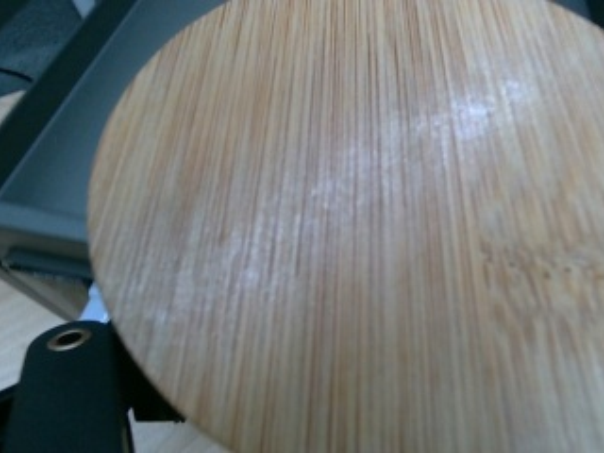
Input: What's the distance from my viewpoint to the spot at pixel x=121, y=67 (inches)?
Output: about 9.0 in
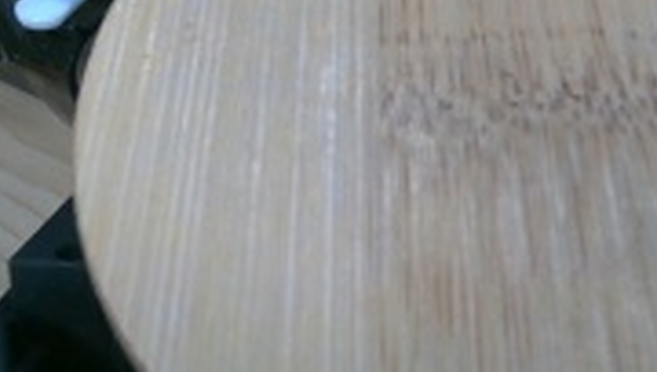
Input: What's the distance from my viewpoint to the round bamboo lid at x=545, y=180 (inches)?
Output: about 2.6 in
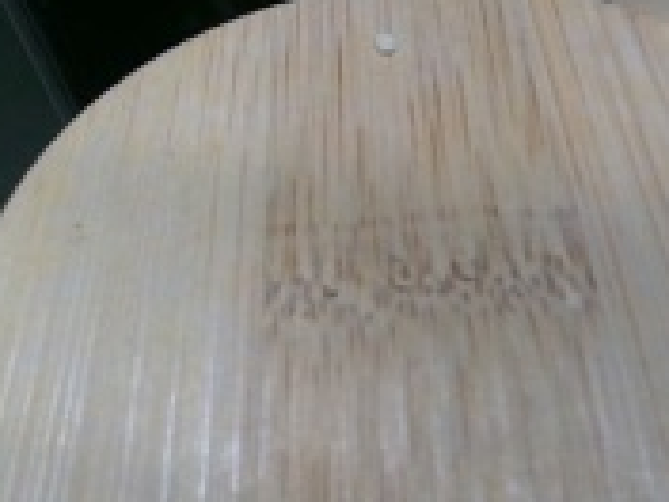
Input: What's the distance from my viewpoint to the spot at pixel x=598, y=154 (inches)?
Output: about 2.5 in
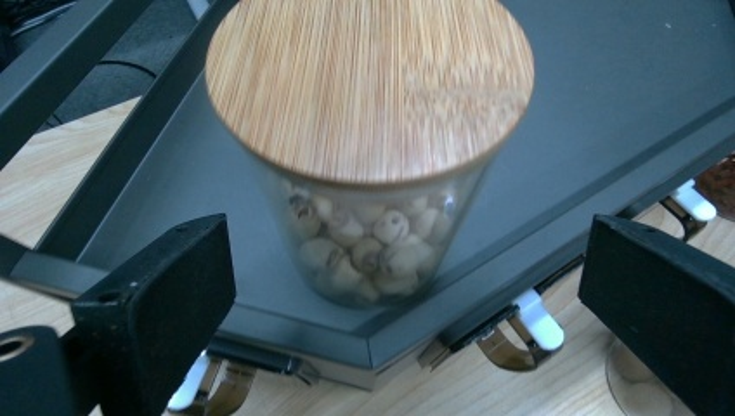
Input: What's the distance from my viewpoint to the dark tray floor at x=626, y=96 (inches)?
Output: about 7.6 in
